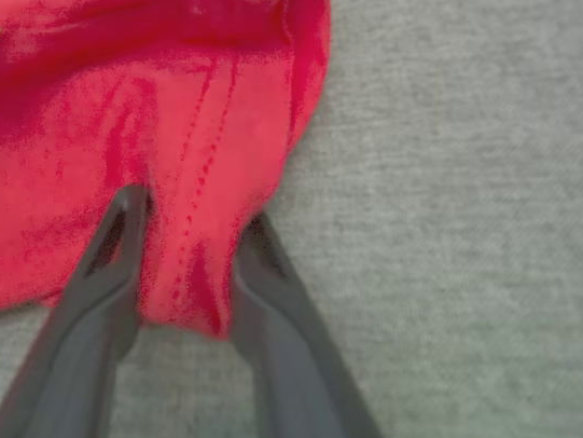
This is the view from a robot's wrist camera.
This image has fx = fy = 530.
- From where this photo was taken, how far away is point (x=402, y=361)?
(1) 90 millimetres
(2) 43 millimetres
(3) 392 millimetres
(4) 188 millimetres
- (1)
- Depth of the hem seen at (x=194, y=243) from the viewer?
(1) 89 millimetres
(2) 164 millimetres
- (1)
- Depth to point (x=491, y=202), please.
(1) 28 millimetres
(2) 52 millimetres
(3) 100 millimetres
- (3)
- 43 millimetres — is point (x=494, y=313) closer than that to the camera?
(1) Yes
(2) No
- (2)
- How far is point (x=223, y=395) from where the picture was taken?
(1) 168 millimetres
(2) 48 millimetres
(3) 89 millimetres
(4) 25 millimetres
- (3)
